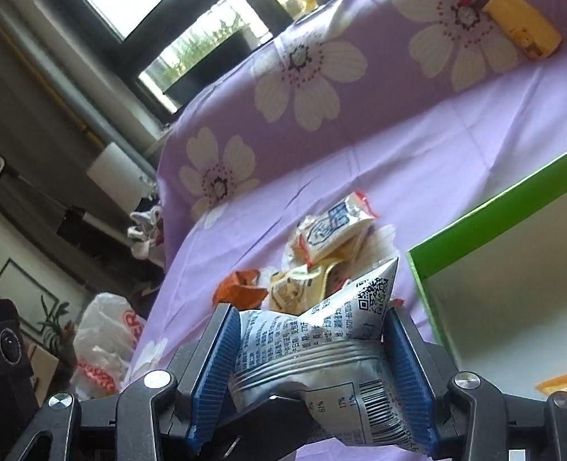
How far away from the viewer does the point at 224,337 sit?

The point at 224,337 sits about 10.0 cm away.

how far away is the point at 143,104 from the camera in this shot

Estimated at 138.1 cm.

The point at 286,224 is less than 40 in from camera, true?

Yep.

